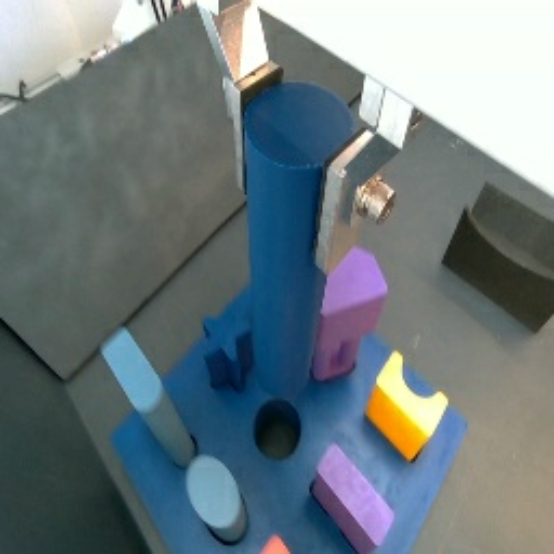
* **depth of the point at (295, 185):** 12.2 centimeters
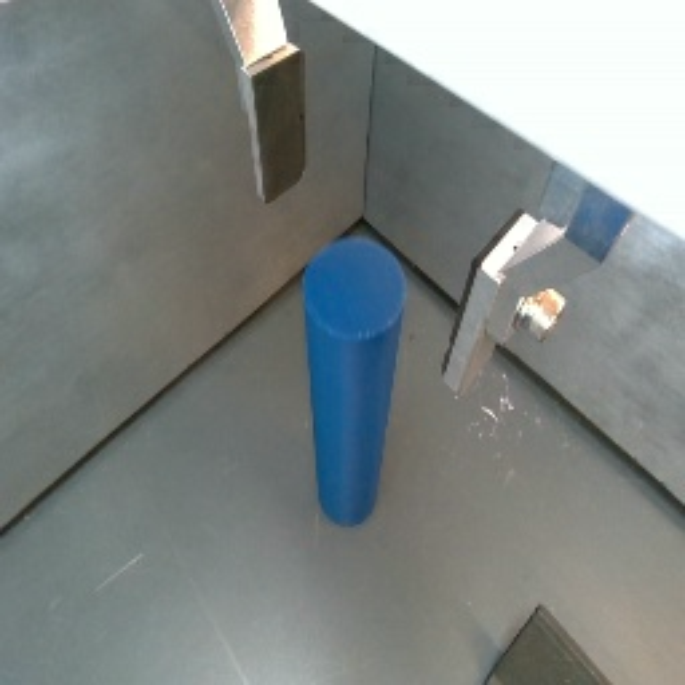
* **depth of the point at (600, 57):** 6.2 centimeters
